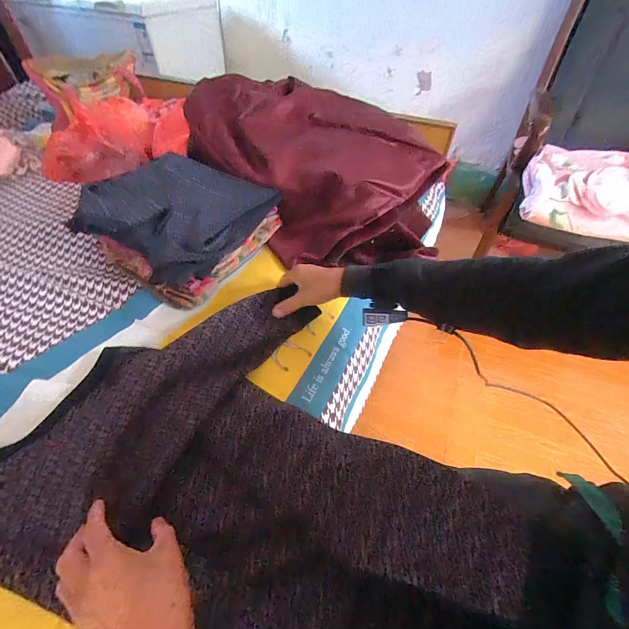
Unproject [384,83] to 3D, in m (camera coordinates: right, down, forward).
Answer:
(0.349, -1.154, 1.568)

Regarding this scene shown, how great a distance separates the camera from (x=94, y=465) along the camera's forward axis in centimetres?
37.3

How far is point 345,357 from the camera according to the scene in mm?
577

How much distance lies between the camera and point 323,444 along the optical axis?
0.402 metres

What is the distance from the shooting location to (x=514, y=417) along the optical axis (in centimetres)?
100.2

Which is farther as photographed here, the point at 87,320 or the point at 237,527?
the point at 87,320

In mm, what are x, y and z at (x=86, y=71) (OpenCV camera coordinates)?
(-658, -701, 905)

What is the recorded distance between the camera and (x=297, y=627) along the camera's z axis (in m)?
0.313

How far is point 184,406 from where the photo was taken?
1.366ft

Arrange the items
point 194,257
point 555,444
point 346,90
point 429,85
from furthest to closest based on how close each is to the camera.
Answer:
point 346,90
point 429,85
point 555,444
point 194,257

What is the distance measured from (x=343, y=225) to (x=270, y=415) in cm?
40.9

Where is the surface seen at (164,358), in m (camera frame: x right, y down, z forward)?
(-0.211, 0.062, 0.441)

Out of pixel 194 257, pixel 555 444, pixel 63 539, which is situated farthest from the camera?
pixel 555 444

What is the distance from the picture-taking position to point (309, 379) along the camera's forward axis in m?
0.529

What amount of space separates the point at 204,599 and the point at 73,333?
46.2 cm

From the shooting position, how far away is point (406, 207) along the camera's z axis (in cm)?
67.1

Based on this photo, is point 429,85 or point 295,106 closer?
point 295,106

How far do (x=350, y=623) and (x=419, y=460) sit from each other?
0.585ft

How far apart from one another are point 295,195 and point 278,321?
12.13 inches

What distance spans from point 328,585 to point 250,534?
0.101 meters

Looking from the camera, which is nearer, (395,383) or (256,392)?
(256,392)

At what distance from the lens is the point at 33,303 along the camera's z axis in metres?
0.601

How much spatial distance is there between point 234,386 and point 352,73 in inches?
67.56
